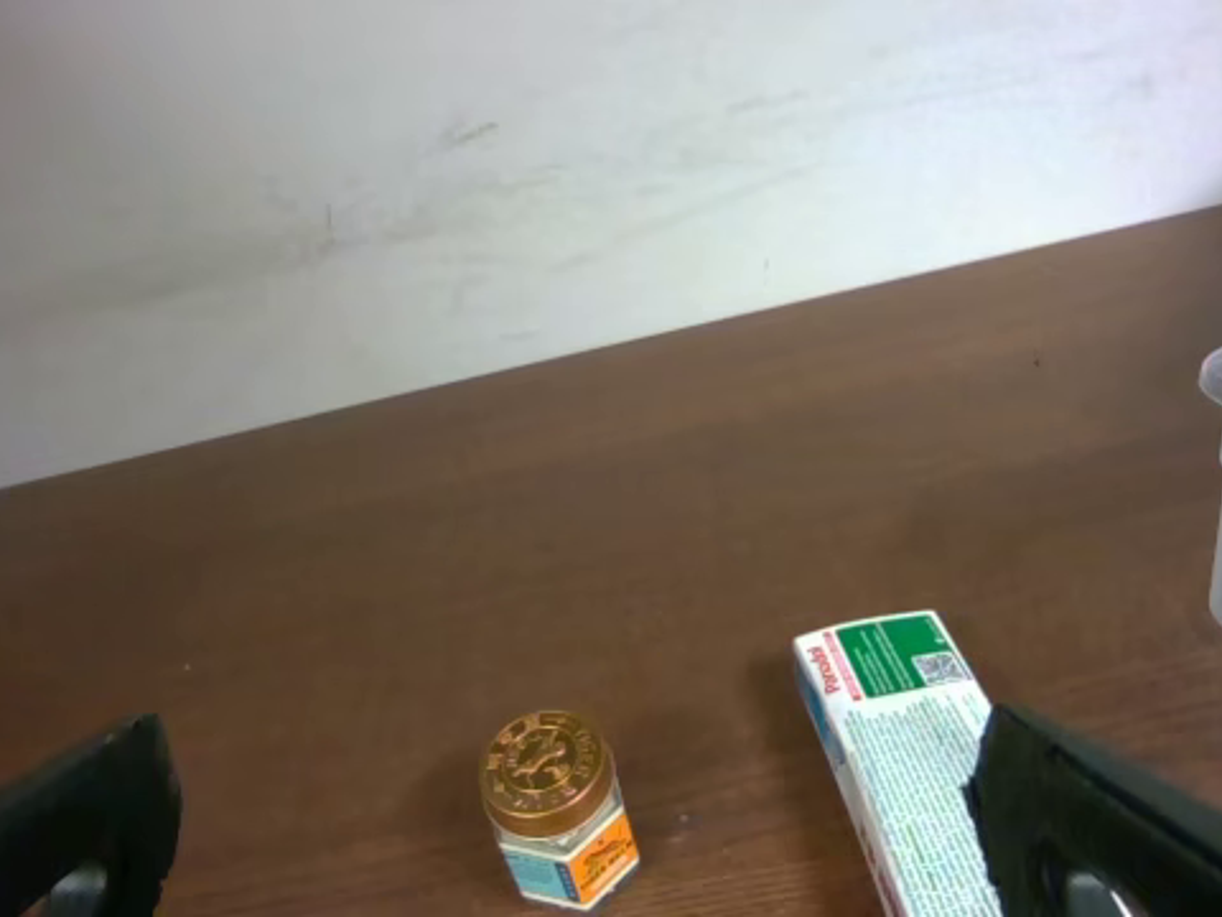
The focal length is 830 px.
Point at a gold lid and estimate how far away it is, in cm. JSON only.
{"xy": [548, 762], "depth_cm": 24.1}
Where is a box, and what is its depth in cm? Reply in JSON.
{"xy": [894, 699], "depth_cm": 26.3}
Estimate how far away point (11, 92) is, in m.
0.53
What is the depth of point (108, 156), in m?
0.55
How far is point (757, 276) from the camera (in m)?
0.62
